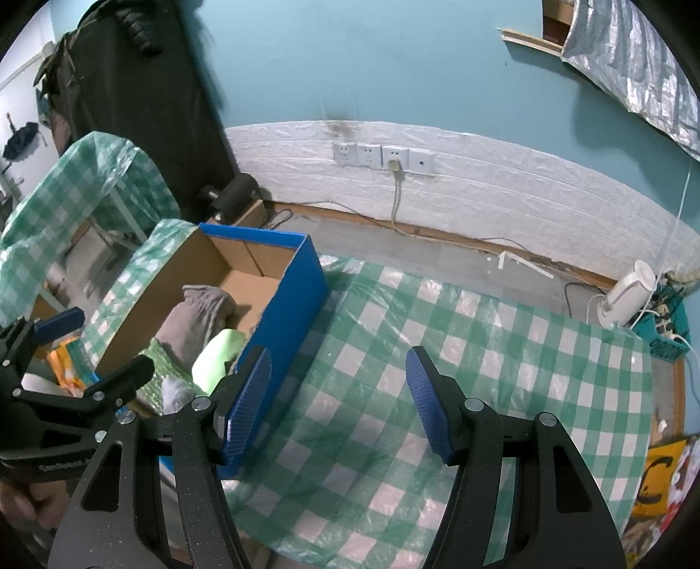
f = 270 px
Quick one: depth of the cloth at (394, 394)?
30.0 cm

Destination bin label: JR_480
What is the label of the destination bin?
The destination bin label is JR_480.

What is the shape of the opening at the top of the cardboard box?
Rectangular.

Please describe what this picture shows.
The picture shows black gripper jaws above a surface covered with a green and white checkered cloth, with an open box of soft items on the left and a blue and white wall behind.

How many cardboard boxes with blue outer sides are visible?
One box.

How far is the blue-edged cardboard box at (302, 298) from where the picture was taken?
32.8 cm

